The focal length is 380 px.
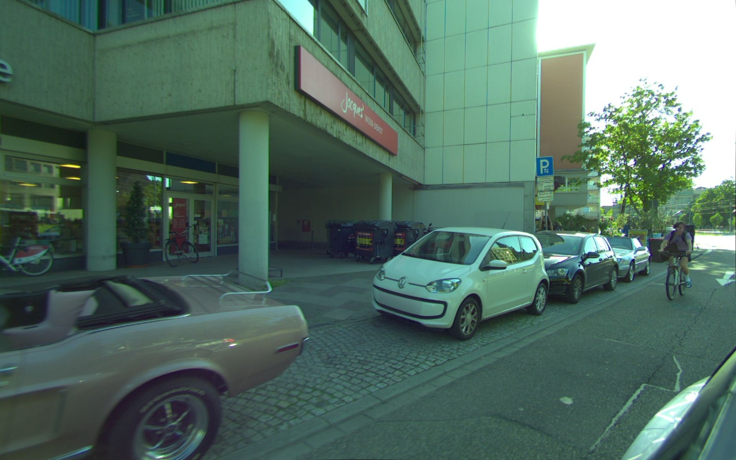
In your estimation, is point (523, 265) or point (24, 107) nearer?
point (523, 265)

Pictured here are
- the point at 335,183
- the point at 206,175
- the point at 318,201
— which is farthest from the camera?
the point at 318,201

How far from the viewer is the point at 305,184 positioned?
74.4 ft

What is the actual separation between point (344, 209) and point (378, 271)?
1749 centimetres

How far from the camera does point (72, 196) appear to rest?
999 centimetres

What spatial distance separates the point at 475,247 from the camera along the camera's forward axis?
674 centimetres

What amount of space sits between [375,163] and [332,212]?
9.43m

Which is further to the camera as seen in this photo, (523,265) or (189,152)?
(189,152)

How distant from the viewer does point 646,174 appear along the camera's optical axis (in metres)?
30.6

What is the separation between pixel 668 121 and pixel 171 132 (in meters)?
42.2

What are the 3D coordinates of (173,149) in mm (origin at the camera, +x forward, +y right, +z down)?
(12245, -6103, -2356)

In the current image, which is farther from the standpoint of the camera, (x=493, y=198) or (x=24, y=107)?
(x=493, y=198)

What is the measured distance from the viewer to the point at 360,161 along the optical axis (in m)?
14.3

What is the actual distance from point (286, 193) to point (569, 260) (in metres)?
19.9

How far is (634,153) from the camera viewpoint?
37488 mm

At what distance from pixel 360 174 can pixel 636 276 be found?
11324 millimetres

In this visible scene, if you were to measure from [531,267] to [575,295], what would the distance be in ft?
7.26

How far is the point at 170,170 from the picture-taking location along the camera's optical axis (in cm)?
1230

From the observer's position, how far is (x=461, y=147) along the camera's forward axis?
20.4 metres

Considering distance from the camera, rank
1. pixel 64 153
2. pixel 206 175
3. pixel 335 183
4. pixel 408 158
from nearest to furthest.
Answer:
pixel 64 153
pixel 206 175
pixel 408 158
pixel 335 183

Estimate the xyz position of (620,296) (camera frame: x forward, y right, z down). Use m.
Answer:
(8.78, 5.95, 1.57)

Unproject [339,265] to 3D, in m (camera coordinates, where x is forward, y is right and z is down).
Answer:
(11.88, -0.72, 1.19)

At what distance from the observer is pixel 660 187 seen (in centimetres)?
3245
